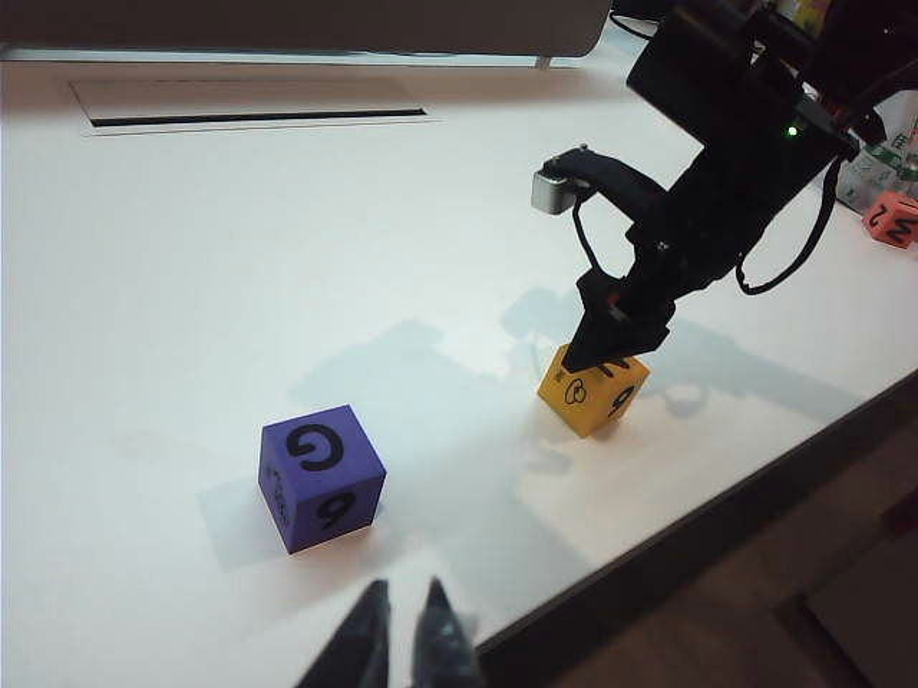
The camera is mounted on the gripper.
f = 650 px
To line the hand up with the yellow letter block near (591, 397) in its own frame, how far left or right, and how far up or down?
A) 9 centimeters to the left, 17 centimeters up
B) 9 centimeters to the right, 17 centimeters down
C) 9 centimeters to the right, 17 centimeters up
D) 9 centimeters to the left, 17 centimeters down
B)
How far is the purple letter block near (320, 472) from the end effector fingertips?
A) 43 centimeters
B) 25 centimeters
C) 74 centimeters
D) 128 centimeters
B)
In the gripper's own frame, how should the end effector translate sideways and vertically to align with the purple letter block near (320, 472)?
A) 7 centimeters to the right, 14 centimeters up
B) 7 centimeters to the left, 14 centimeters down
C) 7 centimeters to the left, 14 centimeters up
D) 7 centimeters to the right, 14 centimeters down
B)
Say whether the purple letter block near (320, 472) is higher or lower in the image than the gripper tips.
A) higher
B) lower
A)
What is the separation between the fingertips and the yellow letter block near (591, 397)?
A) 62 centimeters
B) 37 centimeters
B)
